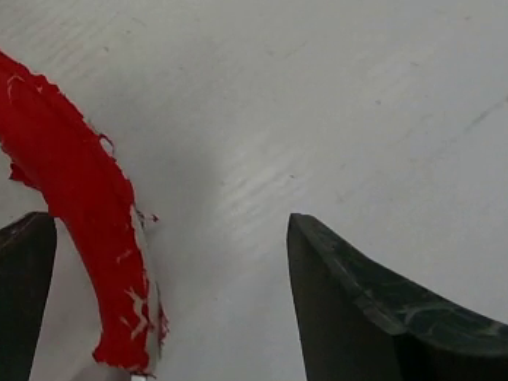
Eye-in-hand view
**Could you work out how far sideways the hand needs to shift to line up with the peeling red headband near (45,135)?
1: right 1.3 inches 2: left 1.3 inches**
2

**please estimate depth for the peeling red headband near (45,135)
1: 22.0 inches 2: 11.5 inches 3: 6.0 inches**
3

